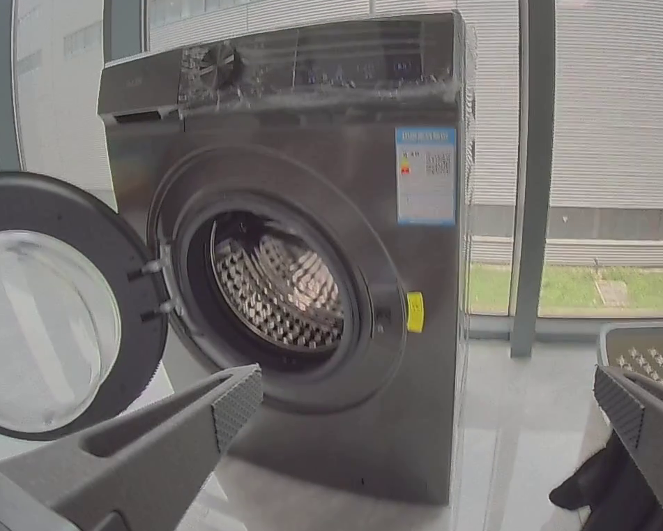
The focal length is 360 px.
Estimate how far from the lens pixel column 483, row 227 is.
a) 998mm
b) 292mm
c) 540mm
a
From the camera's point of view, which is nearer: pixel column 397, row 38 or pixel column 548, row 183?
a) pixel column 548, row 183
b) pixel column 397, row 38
b
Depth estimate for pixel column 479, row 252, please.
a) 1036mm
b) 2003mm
a
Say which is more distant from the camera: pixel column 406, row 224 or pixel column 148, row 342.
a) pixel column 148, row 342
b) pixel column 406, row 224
a
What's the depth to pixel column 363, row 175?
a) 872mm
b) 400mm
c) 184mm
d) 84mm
b
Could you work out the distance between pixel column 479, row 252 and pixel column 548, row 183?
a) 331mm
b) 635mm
a
